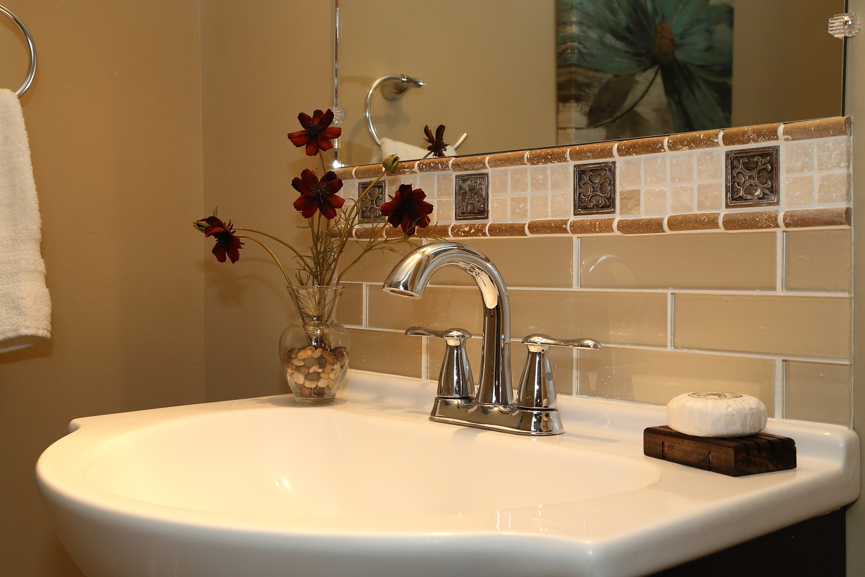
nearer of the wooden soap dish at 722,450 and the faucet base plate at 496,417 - The wooden soap dish
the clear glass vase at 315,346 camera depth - 124.3 cm
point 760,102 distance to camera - 104.6 cm
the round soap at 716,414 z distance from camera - 94.4 cm
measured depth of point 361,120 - 140.5 cm
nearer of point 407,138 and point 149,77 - Point 407,138
